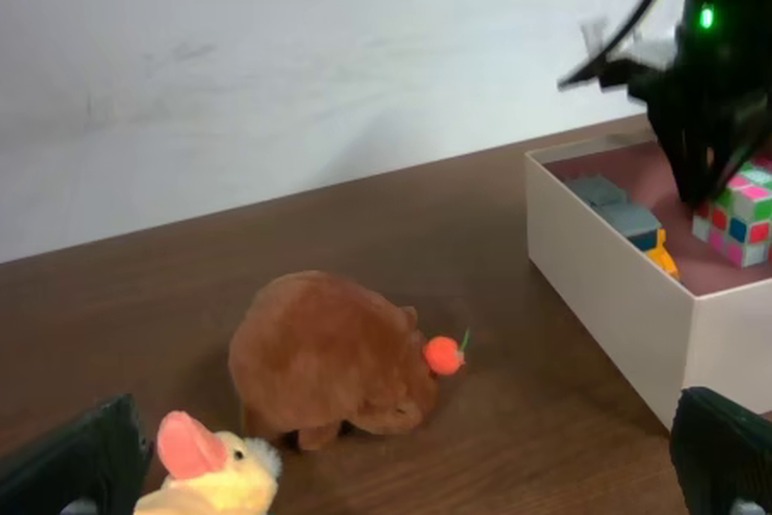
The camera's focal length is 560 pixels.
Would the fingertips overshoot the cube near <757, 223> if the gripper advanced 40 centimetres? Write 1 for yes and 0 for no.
1
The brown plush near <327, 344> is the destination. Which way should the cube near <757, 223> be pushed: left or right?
Left.
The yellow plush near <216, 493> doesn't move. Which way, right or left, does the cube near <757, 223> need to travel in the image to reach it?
Left.
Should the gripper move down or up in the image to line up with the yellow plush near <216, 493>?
Down.
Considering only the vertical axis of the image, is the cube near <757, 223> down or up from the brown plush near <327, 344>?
Up.
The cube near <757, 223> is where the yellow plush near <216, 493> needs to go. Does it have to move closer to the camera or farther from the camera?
Farther.
